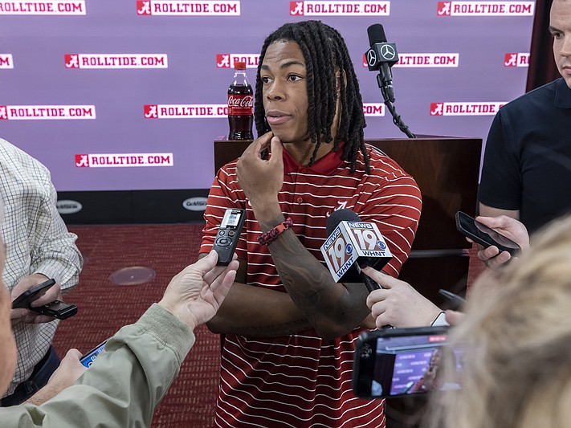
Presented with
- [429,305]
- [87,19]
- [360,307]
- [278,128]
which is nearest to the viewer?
[429,305]

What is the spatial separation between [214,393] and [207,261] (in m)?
1.42

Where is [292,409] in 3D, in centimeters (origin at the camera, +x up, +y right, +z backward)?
(-45, 2, -113)

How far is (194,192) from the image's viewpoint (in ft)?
13.5

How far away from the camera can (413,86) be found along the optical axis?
3954 mm

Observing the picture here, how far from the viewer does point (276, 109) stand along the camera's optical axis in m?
1.19

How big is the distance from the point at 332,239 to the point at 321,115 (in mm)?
437

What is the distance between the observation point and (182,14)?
12.2 ft

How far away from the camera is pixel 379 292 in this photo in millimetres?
760

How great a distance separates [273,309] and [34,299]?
0.57 m

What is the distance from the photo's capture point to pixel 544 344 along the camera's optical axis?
0.30 meters

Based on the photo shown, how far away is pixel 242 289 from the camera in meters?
1.10

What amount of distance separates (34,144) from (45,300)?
3.13 m

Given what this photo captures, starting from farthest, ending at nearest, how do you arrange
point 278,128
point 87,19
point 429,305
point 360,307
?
point 87,19
point 278,128
point 360,307
point 429,305

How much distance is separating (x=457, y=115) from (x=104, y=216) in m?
3.02

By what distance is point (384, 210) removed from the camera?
110 centimetres

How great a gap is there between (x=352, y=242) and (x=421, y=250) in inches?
29.1

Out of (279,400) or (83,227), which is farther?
(83,227)

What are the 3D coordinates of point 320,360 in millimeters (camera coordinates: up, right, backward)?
(-332, 79, -1125)

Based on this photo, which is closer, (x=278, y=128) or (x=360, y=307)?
(x=360, y=307)

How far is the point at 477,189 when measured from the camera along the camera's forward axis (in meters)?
1.45

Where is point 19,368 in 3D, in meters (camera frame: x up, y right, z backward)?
(-0.38, -0.65, -1.22)

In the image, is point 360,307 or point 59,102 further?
point 59,102
